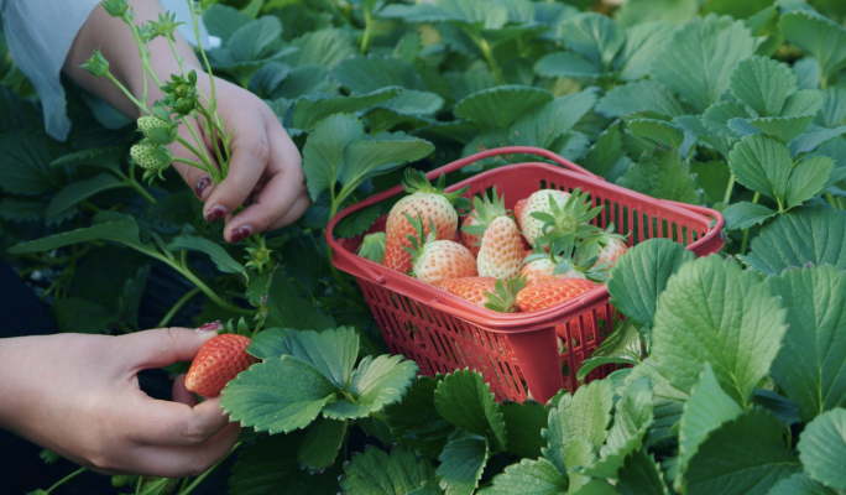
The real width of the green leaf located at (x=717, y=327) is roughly 3 in.
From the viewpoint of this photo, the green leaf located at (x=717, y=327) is 21 in away.
